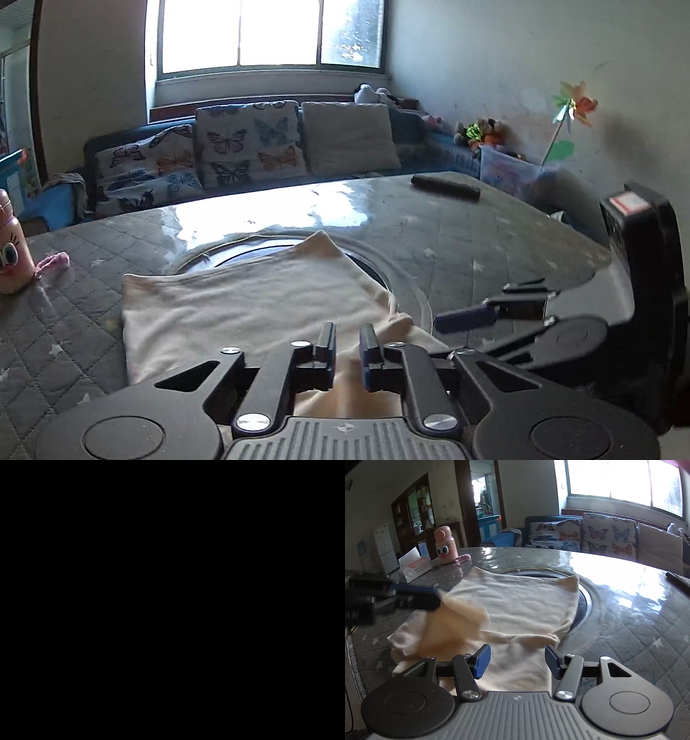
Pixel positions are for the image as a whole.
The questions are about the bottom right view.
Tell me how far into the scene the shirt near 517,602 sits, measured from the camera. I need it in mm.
303 mm
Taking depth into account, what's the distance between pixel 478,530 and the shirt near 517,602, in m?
2.825 m
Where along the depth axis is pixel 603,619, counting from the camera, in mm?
238 mm
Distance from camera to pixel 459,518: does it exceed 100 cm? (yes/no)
Yes
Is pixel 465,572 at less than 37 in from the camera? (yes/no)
Yes
